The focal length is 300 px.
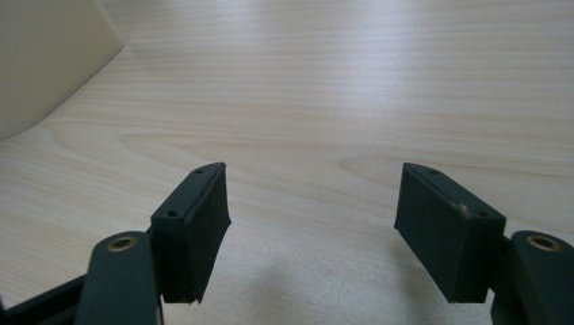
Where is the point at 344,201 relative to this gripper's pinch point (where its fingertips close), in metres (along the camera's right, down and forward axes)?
(0.017, 0.011, 0.019)

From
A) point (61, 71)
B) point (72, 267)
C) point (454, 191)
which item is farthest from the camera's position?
point (61, 71)

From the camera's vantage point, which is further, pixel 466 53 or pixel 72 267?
pixel 466 53

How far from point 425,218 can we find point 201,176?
0.065 m

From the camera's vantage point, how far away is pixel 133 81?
0.242 m

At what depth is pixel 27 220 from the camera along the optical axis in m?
0.167

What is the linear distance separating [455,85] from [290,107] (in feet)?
0.304

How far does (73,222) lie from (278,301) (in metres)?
0.123

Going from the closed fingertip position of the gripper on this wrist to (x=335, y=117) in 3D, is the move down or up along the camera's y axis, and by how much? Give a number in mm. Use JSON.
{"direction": "up", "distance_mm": 32}

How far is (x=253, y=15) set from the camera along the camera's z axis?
27.1 cm

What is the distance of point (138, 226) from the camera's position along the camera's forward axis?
0.471 feet

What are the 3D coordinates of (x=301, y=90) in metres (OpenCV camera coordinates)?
(0.009, -0.046, 0.188)

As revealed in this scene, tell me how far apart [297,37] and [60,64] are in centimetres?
19.4

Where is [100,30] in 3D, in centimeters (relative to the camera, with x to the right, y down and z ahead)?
(-16.7, -11.9, 26.2)

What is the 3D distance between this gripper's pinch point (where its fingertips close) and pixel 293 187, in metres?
0.031

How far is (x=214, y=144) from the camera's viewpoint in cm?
17.3

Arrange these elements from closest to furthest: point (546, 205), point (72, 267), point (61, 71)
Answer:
1. point (546, 205)
2. point (72, 267)
3. point (61, 71)

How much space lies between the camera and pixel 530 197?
11.5 cm

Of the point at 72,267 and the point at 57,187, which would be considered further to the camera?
the point at 57,187

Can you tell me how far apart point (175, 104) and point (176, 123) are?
0.022 metres

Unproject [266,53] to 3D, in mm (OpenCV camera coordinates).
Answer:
(-16, -83, 224)

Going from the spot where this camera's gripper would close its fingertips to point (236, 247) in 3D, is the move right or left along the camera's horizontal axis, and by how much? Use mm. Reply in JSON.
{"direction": "left", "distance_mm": 31}

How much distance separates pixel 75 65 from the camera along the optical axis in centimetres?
24.9

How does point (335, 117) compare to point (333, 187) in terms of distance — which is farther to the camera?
point (335, 117)

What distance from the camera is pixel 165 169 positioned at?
168 mm

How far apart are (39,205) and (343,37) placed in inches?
8.86

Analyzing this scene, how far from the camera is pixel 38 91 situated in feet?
0.752
